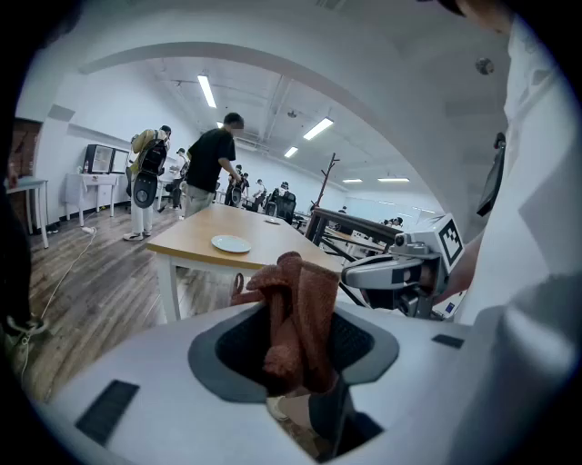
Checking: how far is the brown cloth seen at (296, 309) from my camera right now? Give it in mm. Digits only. 81
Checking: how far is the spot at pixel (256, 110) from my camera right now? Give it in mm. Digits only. 2955
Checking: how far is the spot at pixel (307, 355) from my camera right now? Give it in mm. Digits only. 70
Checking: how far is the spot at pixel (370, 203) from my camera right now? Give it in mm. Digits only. 4585
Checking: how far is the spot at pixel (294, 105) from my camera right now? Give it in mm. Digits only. 2591
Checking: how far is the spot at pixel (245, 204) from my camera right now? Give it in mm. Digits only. 4421
